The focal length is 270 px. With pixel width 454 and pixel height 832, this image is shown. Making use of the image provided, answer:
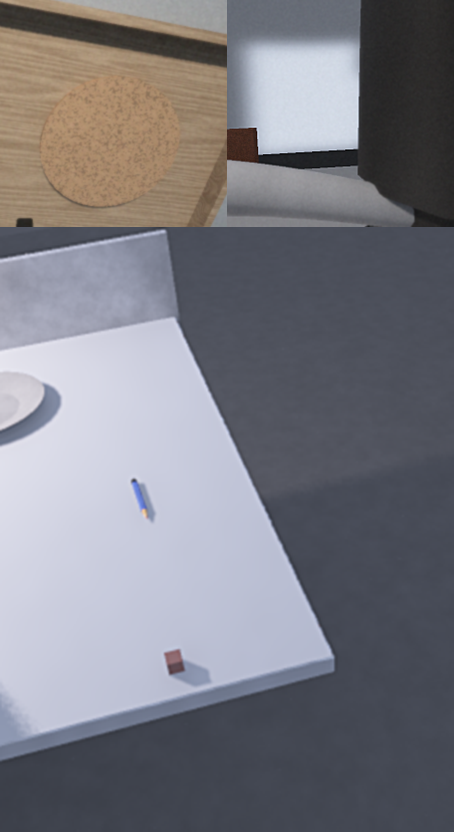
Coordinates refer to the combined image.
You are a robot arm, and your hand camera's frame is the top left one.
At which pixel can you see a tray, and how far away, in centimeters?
[6,101], 14.7 centimeters

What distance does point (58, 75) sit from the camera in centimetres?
15.3

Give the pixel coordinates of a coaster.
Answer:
(110, 140)

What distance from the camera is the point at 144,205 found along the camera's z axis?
200 millimetres

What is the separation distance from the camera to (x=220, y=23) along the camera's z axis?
0.179 m

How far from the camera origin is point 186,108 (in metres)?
0.186

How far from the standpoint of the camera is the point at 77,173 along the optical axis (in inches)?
6.74

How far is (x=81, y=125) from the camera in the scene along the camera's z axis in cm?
16.3
